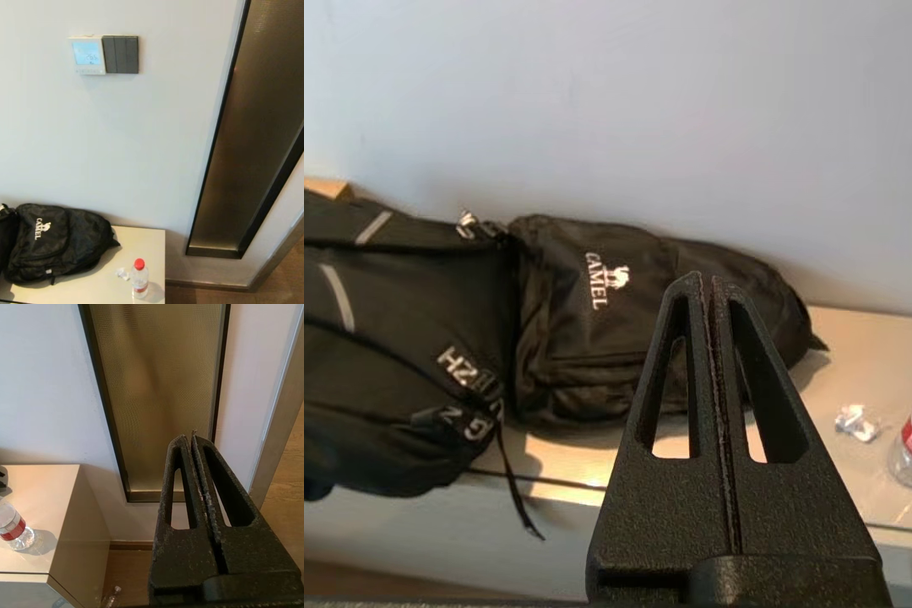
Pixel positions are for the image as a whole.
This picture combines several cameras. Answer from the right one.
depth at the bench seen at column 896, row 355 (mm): 736
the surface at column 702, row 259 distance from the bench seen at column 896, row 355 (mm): 309
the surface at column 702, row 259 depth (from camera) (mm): 733
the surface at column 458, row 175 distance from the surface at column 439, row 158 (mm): 33
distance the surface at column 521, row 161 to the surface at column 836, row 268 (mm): 459
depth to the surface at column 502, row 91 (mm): 672
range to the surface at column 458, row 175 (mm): 782
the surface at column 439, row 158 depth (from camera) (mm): 764
